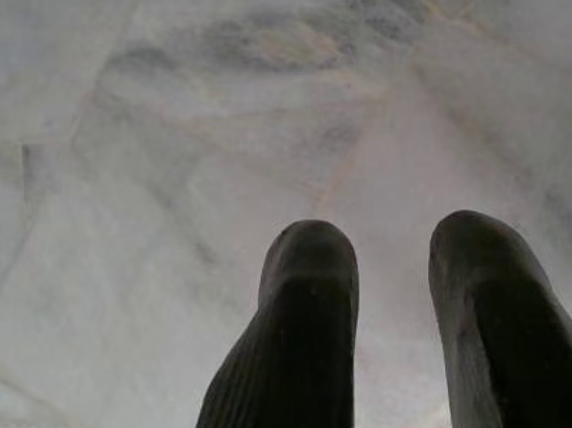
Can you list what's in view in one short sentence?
I can see my two dark gripper fingers and a pale, veined stone surface.
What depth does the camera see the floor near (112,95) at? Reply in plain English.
From the viewpoint of this photo, the floor near (112,95) is 742 mm away.
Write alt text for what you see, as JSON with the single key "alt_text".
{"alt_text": "Two dark, rounded gripper fingers held over a bare, light grey marbled surface"}
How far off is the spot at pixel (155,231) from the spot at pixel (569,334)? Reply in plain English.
distance from the spot at pixel (569,334) to the spot at pixel (155,231) is roughly 684 mm
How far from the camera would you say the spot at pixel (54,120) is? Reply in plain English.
The estimated depth of the spot at pixel (54,120) from the camera is 762 mm.
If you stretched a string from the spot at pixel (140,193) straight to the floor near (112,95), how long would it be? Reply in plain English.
From the spot at pixel (140,193) to the floor near (112,95) it is 130 mm.
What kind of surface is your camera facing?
A pale, marble-like stone surface
